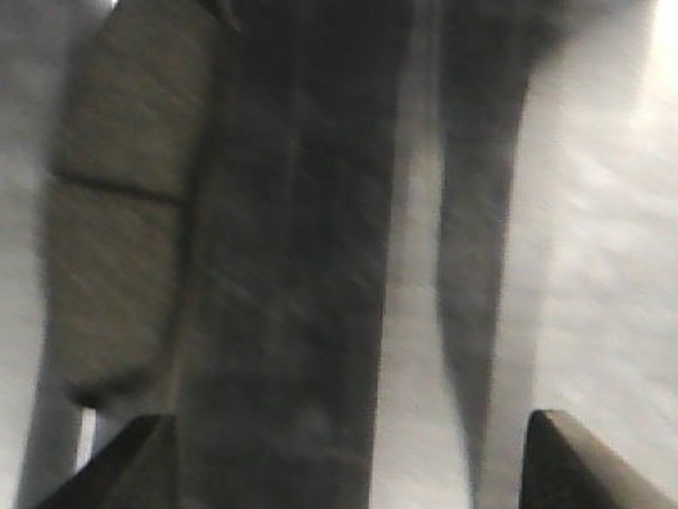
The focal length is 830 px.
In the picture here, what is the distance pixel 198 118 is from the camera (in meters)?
0.205

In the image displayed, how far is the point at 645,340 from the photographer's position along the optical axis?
0.215m

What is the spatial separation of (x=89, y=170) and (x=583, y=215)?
0.127 m

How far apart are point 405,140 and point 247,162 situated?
0.041m

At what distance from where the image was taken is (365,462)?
221 mm

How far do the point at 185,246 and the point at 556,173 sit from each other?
96 mm

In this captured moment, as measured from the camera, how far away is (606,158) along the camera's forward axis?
211mm

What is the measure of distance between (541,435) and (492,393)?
0.109 meters

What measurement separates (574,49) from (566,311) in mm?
67

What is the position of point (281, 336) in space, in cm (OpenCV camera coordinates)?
(-1.5, 2.2, 21.9)

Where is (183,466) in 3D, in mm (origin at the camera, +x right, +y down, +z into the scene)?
(-42, 57, 224)

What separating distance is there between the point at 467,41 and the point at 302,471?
0.121 metres

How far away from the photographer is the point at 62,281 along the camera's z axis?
21.9 centimetres

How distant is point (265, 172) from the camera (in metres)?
0.209

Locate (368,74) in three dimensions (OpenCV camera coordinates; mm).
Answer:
(7, -46, 211)

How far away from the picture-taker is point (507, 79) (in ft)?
0.691

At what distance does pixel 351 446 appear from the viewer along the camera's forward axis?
221 mm

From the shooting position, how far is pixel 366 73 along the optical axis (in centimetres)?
21.1
